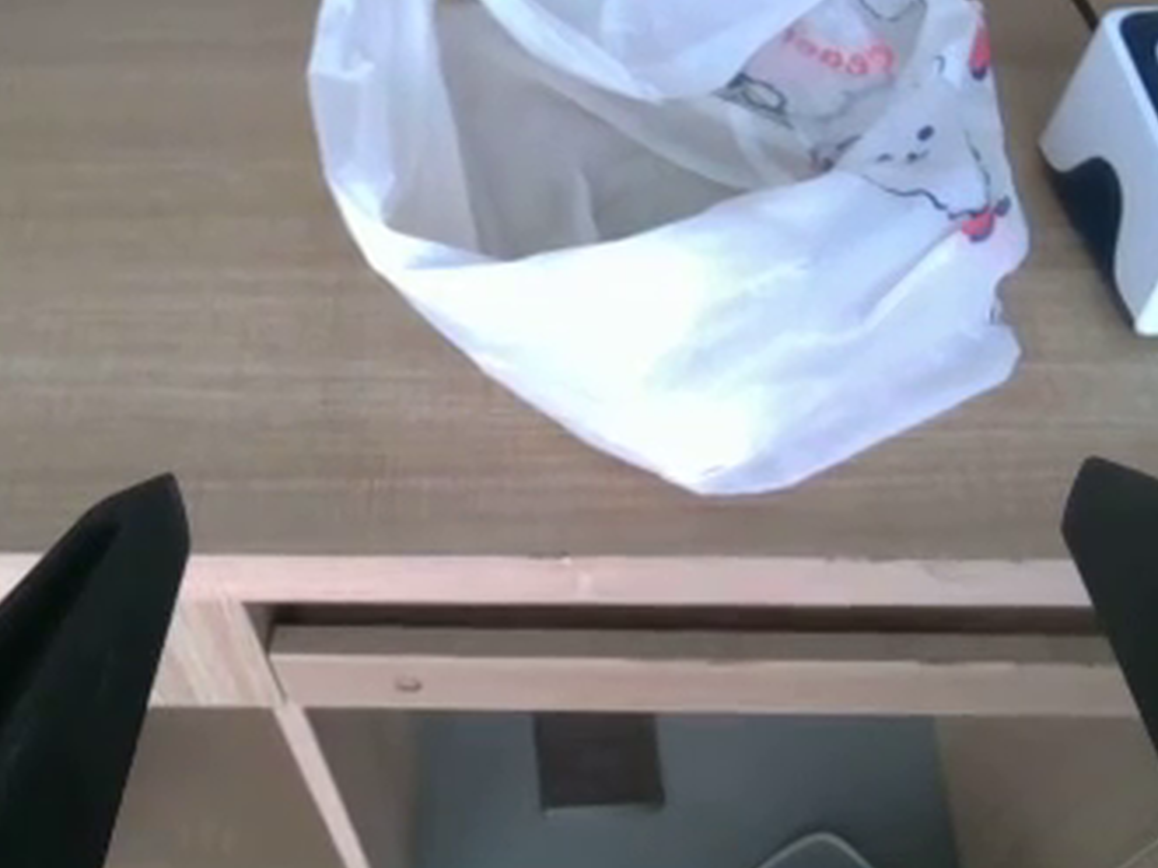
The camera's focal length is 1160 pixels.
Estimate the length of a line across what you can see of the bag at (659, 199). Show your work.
Real span ~ 22.5 cm
Endpoints: (337, 199), (1016, 199)
Apparent span = 1016 - 337 = 679 px
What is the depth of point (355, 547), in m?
0.379
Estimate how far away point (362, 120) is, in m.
0.376
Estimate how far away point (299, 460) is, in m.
0.399
